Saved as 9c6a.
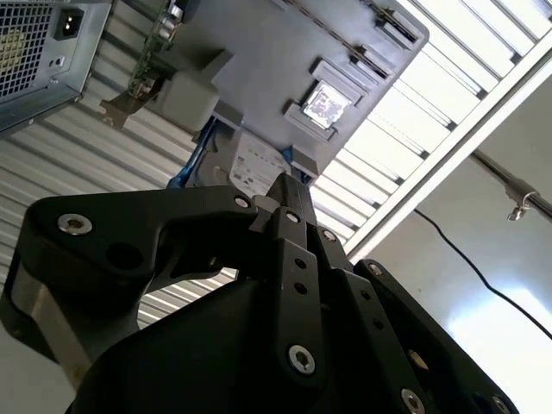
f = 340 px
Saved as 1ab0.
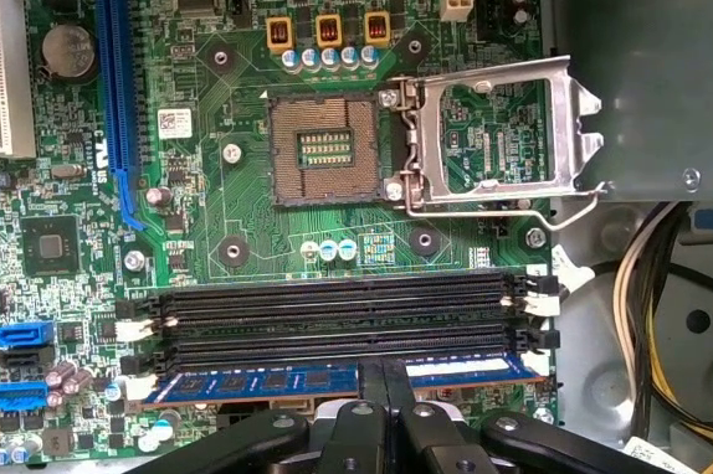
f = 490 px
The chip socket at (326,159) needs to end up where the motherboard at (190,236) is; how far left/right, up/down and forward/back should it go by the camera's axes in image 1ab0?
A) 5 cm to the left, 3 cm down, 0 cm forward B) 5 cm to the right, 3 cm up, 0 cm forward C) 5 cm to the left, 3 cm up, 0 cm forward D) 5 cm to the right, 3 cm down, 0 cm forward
A)
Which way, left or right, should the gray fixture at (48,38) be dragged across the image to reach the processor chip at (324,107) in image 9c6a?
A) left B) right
B)
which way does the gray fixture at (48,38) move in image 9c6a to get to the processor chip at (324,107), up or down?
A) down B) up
A)
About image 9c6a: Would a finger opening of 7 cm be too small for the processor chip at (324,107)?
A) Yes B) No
B)
